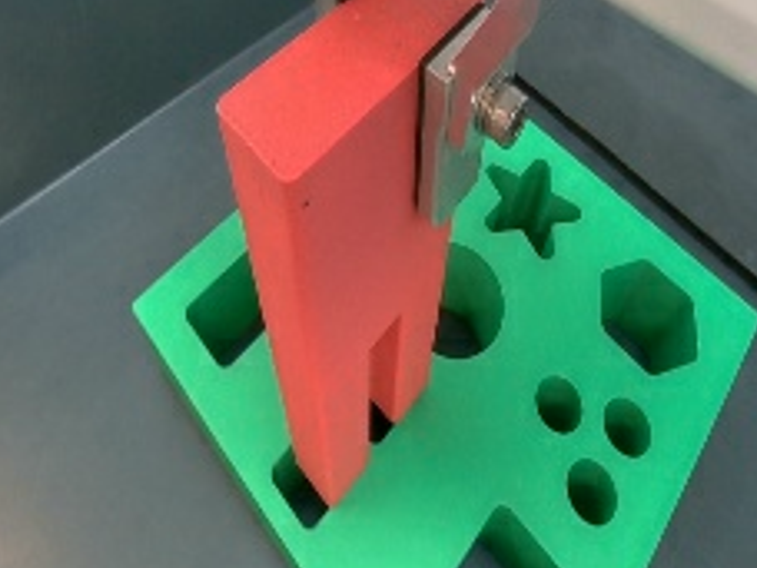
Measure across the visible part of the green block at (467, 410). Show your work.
Actual size ≈ 23.9 cm
Edges: (279, 537), (693, 260)
Apparent size = √((693 − 279)² + (537 − 260)²) = 498 px
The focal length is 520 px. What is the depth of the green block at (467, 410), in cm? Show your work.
Distance = focal length × actual size ÷ apparent size = 520 × 23.9 ÷ 498 = 25.0 cm
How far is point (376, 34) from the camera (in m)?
0.12
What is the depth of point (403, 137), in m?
0.12
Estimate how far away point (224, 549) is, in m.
0.25
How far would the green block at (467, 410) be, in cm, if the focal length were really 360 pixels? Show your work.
Distance = focal length × actual size ÷ apparent size = 360 × 23.9 ÷ 498 = 17.3 cm
